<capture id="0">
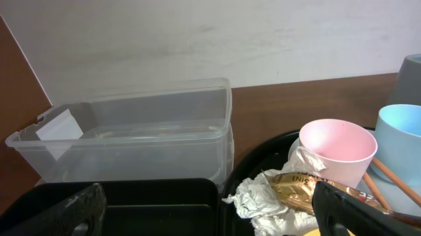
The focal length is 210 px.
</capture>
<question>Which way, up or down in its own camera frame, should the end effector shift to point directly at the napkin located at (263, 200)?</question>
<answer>Down.</answer>
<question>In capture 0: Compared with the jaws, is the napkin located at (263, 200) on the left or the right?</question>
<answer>Right.</answer>
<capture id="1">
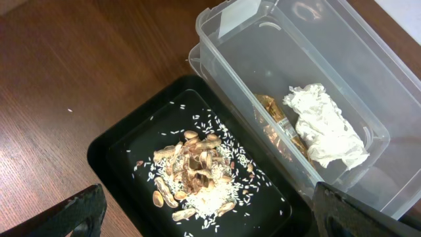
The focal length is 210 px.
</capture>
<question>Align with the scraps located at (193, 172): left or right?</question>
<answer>Left.</answer>
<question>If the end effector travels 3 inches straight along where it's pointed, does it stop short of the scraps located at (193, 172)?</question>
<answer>Yes.</answer>
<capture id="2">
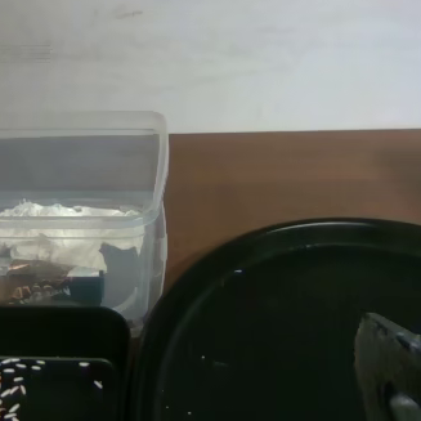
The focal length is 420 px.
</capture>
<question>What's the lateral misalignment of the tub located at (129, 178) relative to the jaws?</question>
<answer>Left 1.1 inches.</answer>
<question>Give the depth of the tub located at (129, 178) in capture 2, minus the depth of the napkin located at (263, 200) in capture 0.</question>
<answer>7.1 inches.</answer>
